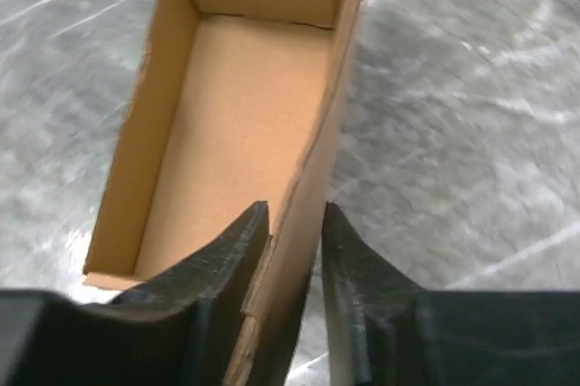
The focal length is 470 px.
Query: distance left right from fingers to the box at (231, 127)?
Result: 4.2 cm left
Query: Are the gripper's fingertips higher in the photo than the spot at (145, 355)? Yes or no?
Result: yes
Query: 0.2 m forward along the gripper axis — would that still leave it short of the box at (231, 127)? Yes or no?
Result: no
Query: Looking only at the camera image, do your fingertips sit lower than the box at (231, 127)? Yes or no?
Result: yes
